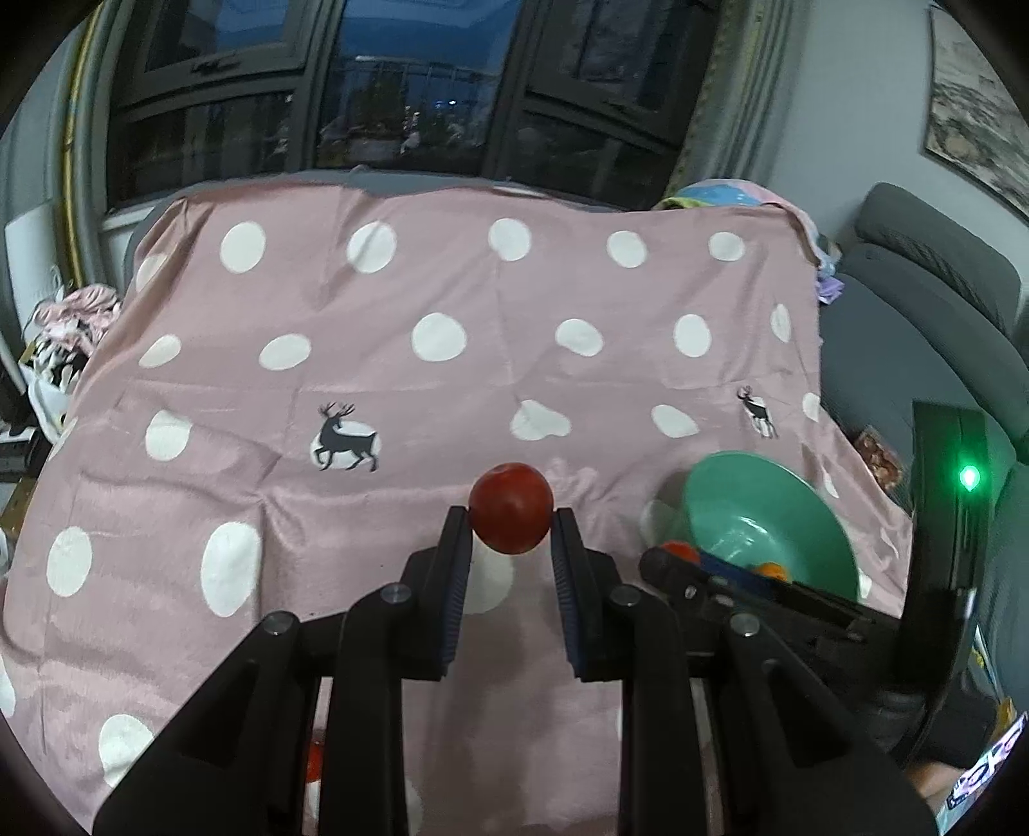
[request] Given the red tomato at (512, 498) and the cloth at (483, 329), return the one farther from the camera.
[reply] That would be the cloth.
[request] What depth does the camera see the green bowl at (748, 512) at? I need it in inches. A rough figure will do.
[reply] It's roughly 14in from the lens.
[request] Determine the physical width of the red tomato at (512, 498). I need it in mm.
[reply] About 25mm across.
